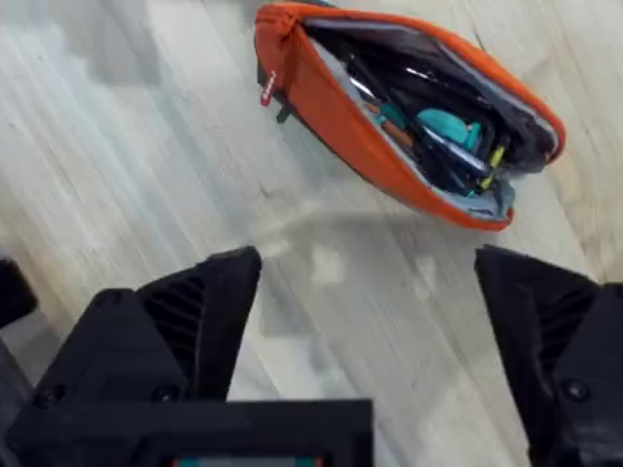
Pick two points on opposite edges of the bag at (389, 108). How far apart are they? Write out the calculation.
True size ≈ 11.2 cm
Edge pixels: (349, 165), (445, 31)
Apparent size = √((445 - 349)² + (165 - 31)²) = 165 px
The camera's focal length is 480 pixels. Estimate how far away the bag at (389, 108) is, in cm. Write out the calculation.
Distance = focal length × true size / apparent size = 480 × 11.2 / 165 = 32.6 cm
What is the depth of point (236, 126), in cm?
37.7
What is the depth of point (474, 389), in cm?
40.8
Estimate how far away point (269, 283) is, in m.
0.39
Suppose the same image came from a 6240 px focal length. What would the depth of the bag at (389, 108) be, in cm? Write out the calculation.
Distance = focal length × true size / apparent size = 6240 × 11.2 / 165 = 423.6 cm
